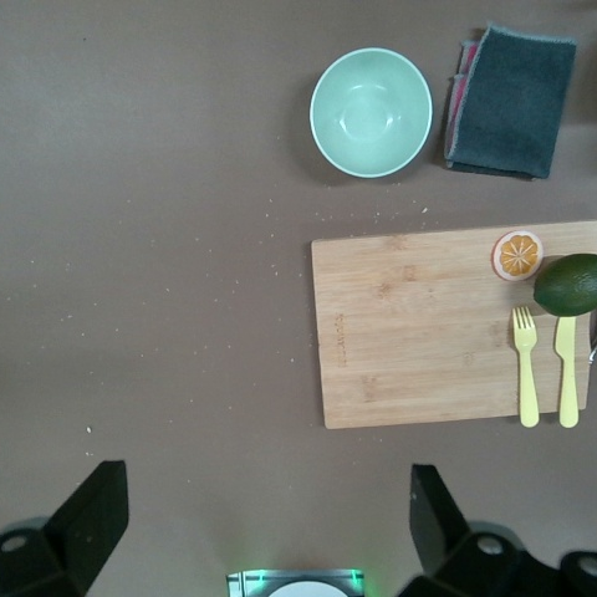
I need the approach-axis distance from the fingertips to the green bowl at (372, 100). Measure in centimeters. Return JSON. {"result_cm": 36.7}
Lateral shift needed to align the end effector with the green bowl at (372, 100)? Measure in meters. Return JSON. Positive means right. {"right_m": 0.085}
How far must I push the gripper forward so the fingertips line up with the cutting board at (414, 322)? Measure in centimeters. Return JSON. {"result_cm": 40.3}
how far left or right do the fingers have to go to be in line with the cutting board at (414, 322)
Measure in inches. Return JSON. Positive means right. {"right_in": 5.6}
